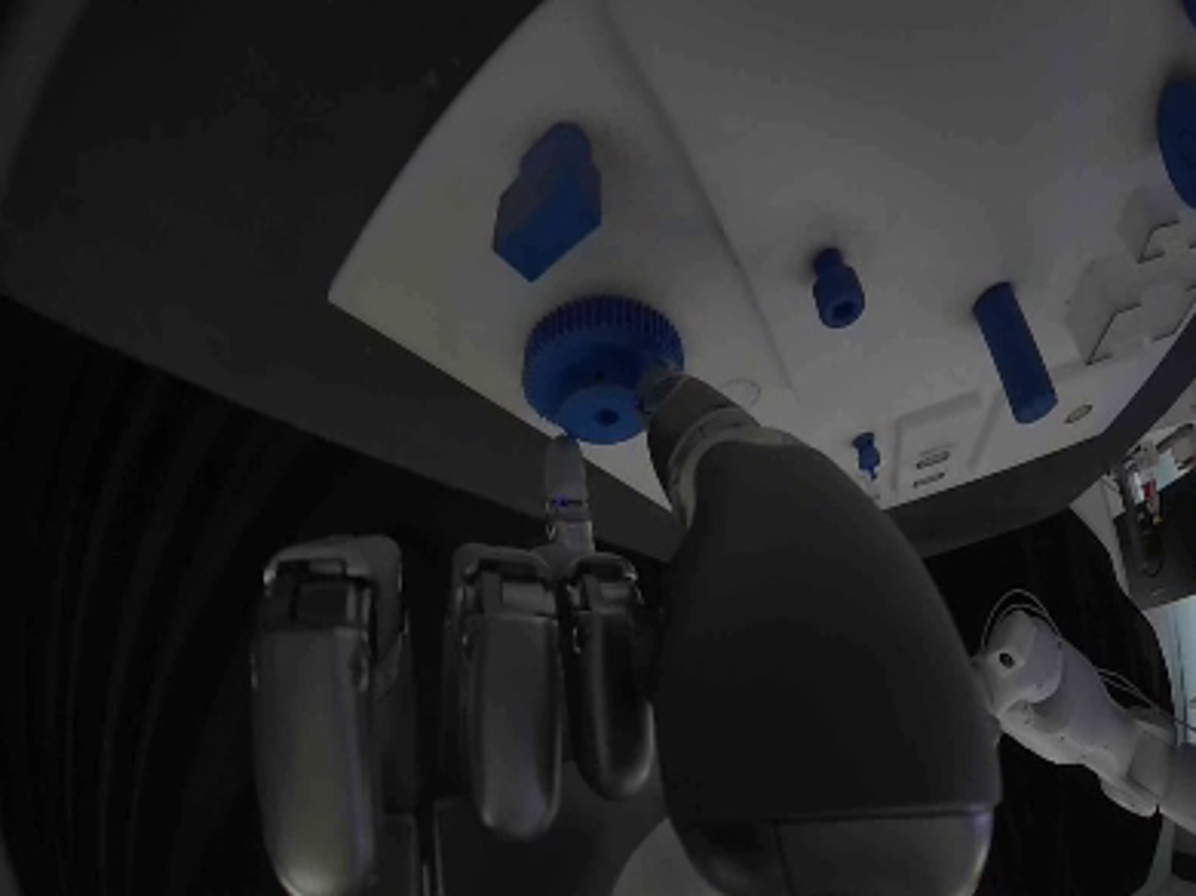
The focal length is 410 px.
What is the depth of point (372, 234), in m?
0.092
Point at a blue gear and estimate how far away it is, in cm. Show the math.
Location: (584, 360)
Opposite edges: (558, 424), (637, 303)
Size in the image = √((637 − 558)² + (424 − 303)²) = 145 px
Physical size ≈ 4.5 cm
Distance from the camera = focal length × physical size ÷ size in the image = 410 × 4.5 ÷ 145 = 12.7 cm
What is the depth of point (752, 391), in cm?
17.9
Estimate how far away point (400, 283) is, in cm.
10.8
